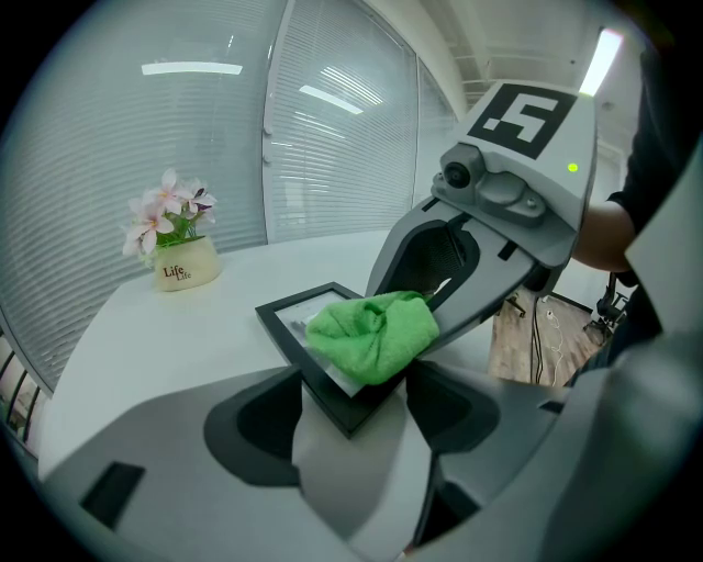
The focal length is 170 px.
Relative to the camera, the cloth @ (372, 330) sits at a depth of 10.5cm.
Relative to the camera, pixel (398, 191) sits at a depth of 93.8cm.
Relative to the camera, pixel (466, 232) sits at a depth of 10.4cm.
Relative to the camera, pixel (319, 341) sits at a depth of 10.4cm.
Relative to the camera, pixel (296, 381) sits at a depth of 7.4cm.
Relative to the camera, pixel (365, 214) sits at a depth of 81.1cm.
